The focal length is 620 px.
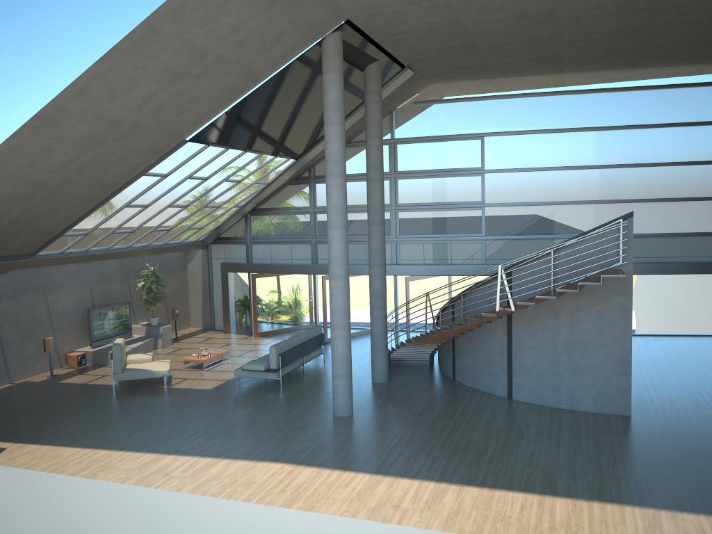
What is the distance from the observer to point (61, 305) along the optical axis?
15837 millimetres

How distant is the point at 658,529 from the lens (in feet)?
23.3

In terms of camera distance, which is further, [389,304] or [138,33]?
[389,304]

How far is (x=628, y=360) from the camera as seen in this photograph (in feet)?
35.8

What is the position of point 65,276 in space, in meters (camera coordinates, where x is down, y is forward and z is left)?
(0.24, 15.94, 7.52)

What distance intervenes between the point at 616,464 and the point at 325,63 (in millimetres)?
8023

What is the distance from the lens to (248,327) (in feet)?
68.2

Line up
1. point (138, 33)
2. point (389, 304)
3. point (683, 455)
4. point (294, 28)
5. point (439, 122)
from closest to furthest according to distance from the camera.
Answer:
point (138, 33)
point (683, 455)
point (294, 28)
point (439, 122)
point (389, 304)

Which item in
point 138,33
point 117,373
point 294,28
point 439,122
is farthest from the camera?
point 439,122

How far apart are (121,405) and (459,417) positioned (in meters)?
6.73

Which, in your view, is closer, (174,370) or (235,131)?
(235,131)

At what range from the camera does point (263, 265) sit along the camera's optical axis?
18896 mm

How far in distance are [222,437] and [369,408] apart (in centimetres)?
287

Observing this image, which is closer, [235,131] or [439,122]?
[235,131]

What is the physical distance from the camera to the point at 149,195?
13668 mm

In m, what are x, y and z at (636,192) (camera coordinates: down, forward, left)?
(-1.91, 15.76, -7.17)

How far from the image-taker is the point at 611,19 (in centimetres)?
1120

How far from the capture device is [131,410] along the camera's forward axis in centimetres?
1211

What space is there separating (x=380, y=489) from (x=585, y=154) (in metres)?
11.1

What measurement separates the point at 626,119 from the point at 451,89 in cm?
466

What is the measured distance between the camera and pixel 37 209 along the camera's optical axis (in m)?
11.6

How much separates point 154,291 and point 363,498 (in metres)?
11.9

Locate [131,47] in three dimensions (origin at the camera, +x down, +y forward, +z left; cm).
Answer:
(-297, 835, 305)
